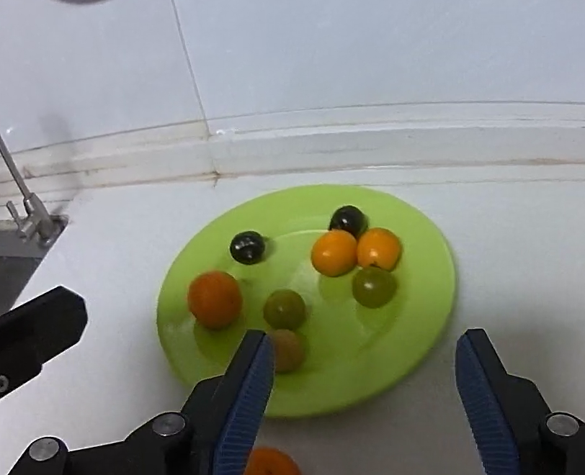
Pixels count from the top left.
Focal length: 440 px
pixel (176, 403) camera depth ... 27.8 cm
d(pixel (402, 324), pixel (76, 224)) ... 38.4 cm
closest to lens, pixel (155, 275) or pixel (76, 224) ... pixel (155, 275)
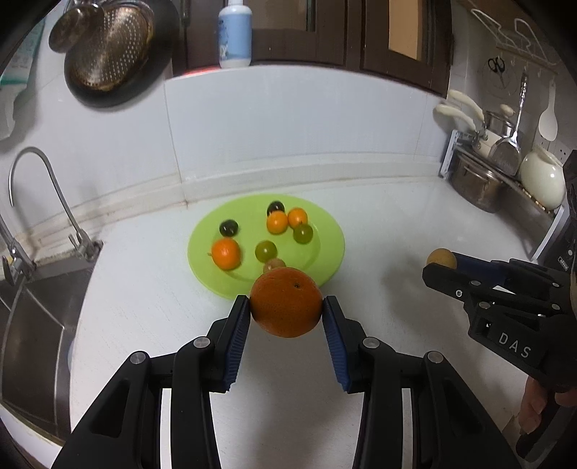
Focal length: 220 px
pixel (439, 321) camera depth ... 21.9 cm
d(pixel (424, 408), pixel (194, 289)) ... 26.6 cm
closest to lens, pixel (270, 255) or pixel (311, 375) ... pixel (311, 375)
